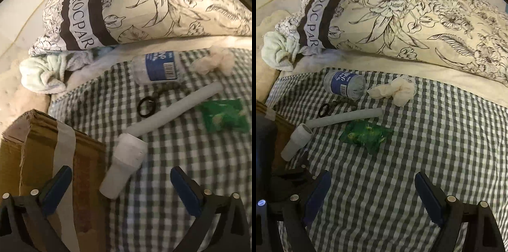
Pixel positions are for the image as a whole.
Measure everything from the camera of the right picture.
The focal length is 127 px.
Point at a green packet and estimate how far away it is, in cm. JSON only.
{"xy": [366, 136], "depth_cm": 23.0}
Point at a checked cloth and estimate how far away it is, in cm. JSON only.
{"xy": [414, 164], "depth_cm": 21.8}
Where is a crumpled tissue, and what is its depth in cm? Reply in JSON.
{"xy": [394, 90], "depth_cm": 24.3}
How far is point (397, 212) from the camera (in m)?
0.19
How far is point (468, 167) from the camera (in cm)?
19.3
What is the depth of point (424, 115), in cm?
24.4
